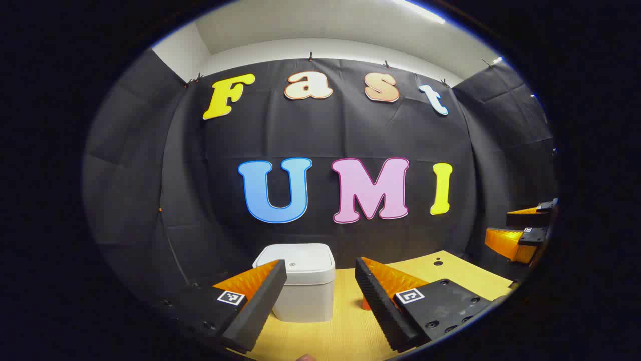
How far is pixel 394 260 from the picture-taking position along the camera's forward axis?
718 mm

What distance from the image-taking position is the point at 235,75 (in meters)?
0.64

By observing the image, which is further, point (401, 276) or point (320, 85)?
point (320, 85)

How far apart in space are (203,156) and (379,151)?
86.0 centimetres

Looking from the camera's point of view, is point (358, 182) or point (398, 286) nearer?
point (398, 286)

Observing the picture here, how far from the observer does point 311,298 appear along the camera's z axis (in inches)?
12.72

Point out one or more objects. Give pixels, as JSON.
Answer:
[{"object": "bright light strip", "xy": [420, 11]}]

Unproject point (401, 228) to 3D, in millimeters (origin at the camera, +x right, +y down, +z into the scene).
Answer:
(404, 240, 694)

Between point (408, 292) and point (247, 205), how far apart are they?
71.1 centimetres

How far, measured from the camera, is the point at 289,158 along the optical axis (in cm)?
66.4

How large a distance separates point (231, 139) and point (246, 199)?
0.33 m

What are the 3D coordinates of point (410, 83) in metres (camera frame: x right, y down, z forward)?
(0.566, -0.723, 0.682)

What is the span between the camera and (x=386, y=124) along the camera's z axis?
677 millimetres

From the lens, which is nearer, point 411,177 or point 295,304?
point 295,304

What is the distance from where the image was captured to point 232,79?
63.7 cm

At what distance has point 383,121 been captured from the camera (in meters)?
0.68

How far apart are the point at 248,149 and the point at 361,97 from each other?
619 mm

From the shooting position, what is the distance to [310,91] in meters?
0.66
